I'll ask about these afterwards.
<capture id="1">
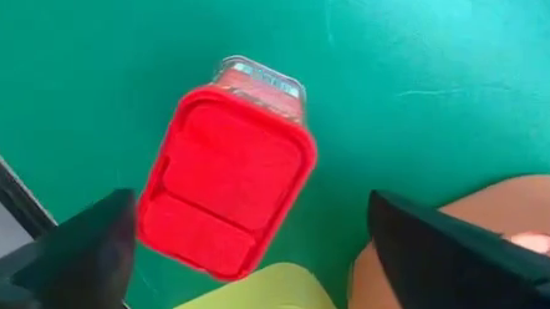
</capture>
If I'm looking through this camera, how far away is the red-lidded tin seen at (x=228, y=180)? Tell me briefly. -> 13.3 cm, roughly.
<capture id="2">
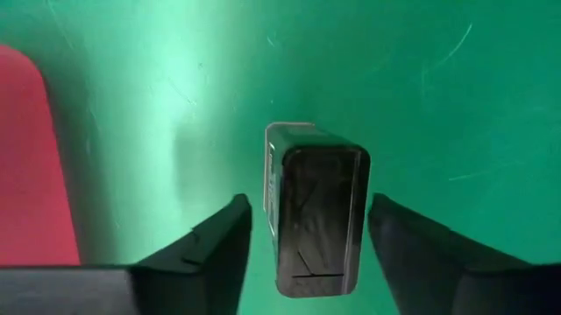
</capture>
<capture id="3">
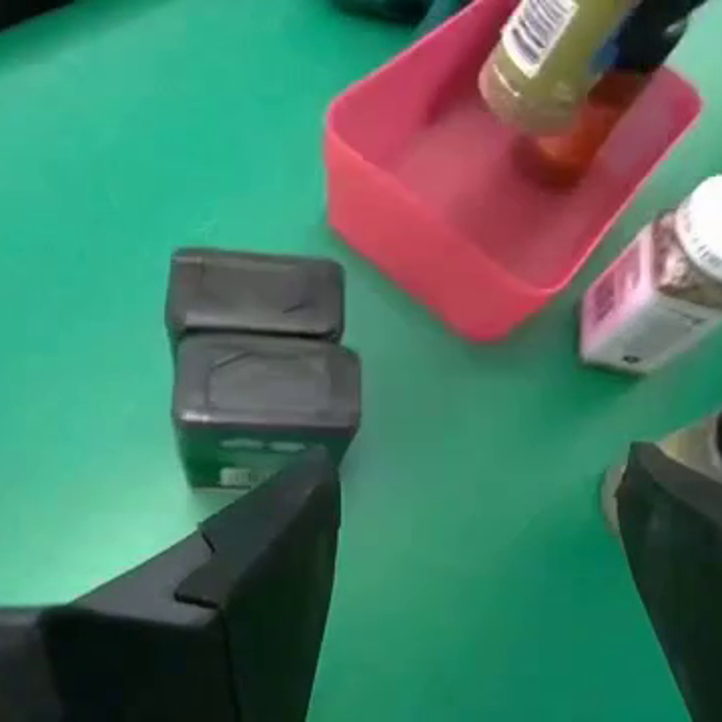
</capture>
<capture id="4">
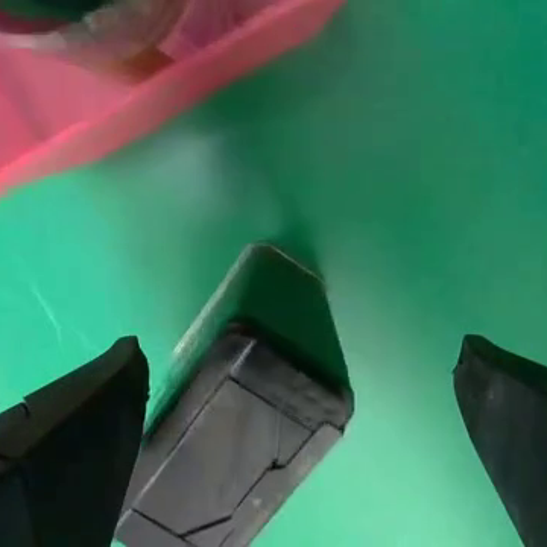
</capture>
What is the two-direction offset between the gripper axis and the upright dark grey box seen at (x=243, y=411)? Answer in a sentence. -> Move 1.2 cm left and 0.3 cm down.
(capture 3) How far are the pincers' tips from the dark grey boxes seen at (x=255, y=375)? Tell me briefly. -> Something like 11.3 cm.
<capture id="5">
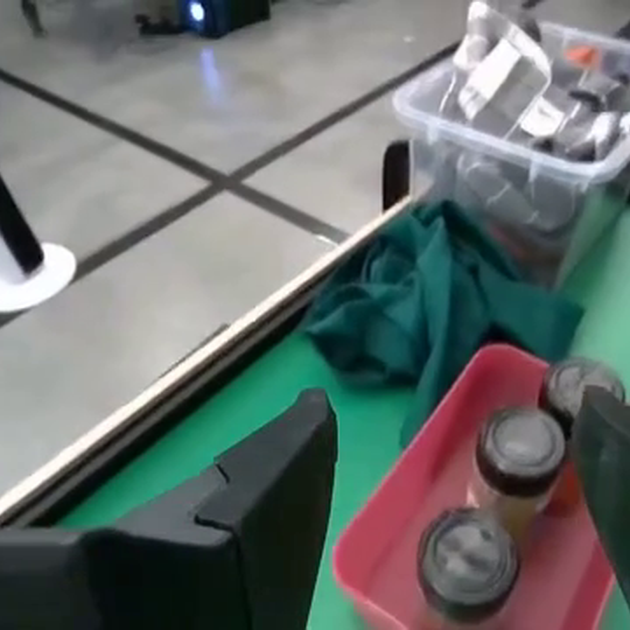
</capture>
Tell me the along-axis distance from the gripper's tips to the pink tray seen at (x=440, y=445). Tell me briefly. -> Looks like 22.0 cm.
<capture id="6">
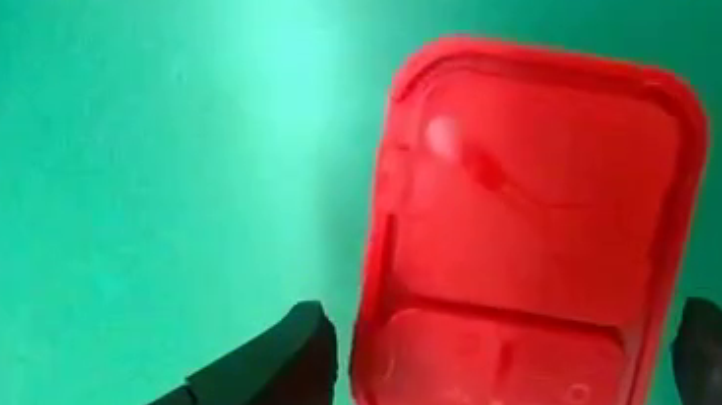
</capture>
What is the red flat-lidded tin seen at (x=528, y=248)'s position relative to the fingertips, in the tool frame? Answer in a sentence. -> The fingertips need to go 0.3 cm right, 1.7 cm up and 0.2 cm back.
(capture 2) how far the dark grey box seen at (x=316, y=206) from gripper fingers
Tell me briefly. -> About 2.2 cm.
